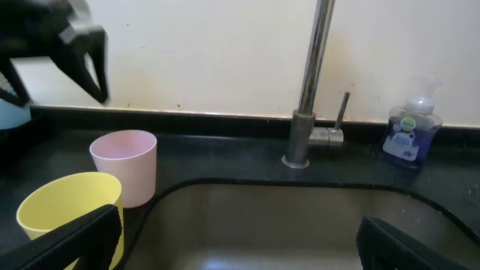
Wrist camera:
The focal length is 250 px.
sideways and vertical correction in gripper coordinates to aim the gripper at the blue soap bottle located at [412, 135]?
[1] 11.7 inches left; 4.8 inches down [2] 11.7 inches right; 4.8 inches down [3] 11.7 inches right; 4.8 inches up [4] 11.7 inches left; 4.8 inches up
2
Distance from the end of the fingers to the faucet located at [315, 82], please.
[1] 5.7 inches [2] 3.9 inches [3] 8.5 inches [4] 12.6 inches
4
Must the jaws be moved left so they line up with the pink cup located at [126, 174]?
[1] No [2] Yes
2
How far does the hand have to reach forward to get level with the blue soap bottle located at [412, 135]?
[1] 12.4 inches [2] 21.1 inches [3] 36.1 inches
1
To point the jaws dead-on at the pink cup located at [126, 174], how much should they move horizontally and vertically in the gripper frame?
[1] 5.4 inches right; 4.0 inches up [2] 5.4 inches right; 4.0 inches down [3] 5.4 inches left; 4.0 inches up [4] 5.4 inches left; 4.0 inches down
4
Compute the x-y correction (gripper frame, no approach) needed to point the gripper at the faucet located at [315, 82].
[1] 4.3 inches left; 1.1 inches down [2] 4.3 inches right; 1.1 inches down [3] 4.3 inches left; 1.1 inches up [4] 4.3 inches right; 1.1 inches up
2
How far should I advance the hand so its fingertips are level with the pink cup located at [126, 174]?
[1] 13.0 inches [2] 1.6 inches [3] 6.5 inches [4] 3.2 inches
3
